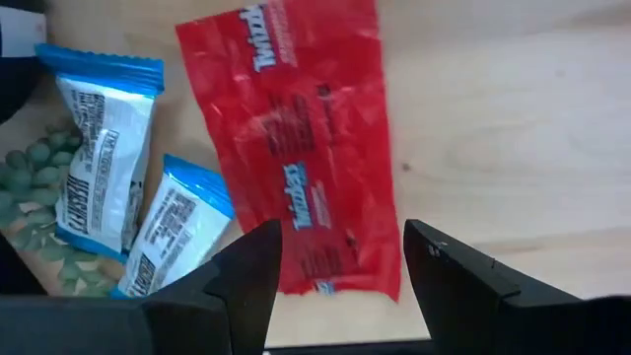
- Which gripper-frame move puts the fingers right at the small green plant at pixel (x=29, y=187), in m? Use a full sentence.
- I can touch the small green plant at pixel (x=29, y=187) with my fingertips by moving 0.109m to the left, 0.016m up and 0.004m forward.
